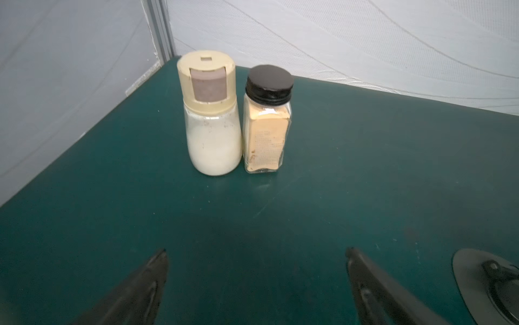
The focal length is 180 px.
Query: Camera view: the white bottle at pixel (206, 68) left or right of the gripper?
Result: Confirmed: left.
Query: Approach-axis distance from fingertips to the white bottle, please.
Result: Approximately 0.100m.
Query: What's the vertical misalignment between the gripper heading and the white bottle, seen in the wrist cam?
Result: Nudge it 0.081m up.
